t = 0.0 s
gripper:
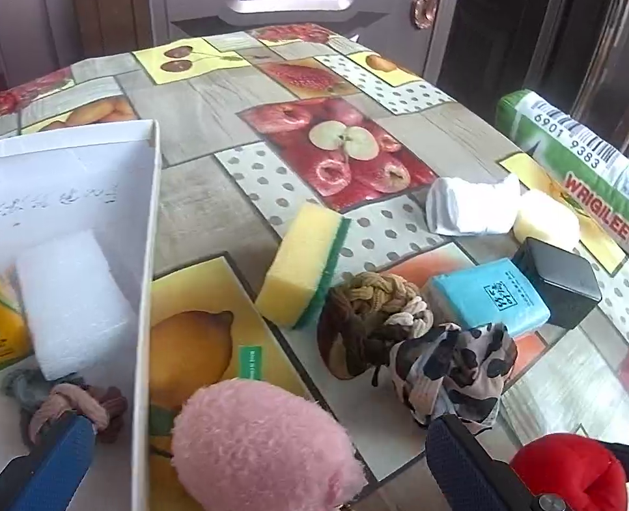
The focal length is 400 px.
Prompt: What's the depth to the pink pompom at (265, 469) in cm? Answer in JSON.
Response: {"value_cm": 12.4}

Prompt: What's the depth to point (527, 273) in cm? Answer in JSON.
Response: {"value_cm": 24.1}

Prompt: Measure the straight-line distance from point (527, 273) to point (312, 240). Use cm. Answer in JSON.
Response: {"value_cm": 14.9}

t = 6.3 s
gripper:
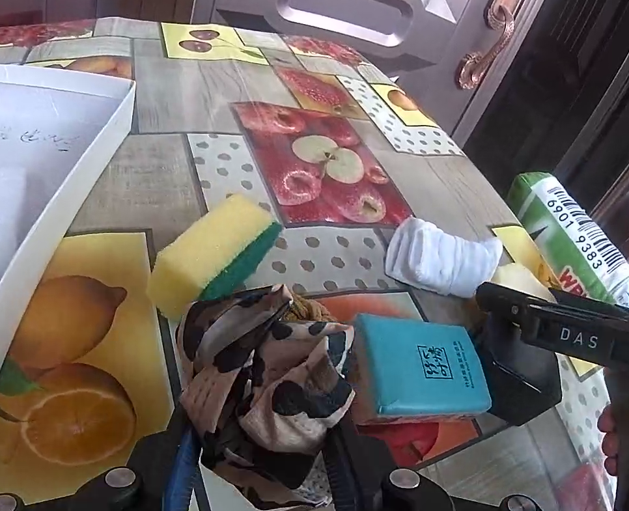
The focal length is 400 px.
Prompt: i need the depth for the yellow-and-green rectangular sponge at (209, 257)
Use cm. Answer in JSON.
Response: {"value_cm": 16.1}

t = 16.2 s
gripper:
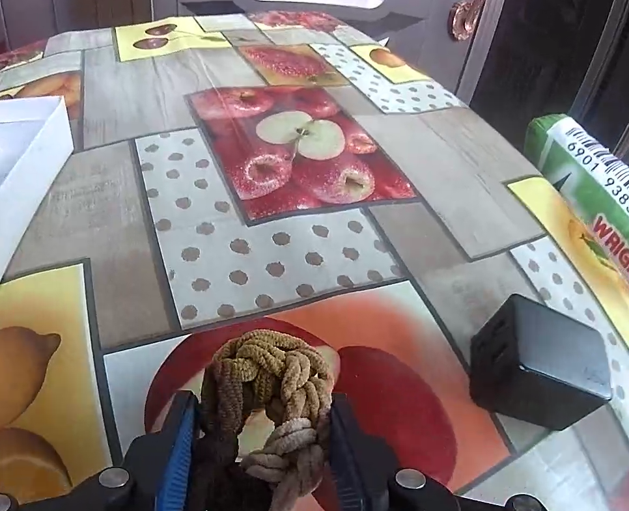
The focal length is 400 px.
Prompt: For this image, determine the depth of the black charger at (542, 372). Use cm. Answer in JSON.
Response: {"value_cm": 14.1}

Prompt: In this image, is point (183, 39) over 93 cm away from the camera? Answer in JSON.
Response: {"value": false}

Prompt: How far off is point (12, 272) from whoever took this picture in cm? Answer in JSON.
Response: {"value_cm": 16.1}

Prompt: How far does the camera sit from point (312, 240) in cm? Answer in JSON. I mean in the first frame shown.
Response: {"value_cm": 20.4}

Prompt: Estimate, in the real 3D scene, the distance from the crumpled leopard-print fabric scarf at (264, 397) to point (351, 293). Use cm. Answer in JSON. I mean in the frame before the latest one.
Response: {"value_cm": 14.8}

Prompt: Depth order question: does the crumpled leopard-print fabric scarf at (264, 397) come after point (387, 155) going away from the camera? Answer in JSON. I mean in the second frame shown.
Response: {"value": false}

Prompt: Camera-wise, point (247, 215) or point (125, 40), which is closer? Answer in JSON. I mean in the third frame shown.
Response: {"value": "point (247, 215)"}

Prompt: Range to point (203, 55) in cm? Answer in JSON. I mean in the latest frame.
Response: {"value_cm": 36.2}

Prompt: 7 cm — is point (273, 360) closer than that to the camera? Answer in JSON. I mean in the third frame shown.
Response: {"value": false}

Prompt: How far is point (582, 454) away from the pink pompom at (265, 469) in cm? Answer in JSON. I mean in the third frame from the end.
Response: {"value_cm": 12.8}

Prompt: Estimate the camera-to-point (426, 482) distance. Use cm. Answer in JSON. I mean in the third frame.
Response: {"value_cm": 7.4}

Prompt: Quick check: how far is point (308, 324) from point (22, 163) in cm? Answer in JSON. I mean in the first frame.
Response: {"value_cm": 26.0}

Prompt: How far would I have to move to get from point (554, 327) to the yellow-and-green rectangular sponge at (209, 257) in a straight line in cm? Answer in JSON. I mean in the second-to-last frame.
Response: {"value_cm": 17.5}

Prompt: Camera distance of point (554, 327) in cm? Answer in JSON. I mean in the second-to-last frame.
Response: {"value_cm": 18.2}

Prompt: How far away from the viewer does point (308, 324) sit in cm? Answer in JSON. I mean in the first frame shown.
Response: {"value_cm": 21.5}

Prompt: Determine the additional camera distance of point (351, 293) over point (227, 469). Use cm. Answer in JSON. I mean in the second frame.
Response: {"value_cm": 14.2}

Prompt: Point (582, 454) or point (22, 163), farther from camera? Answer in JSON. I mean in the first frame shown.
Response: {"value": "point (22, 163)"}

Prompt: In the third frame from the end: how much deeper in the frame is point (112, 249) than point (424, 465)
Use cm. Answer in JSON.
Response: {"value_cm": 5.7}

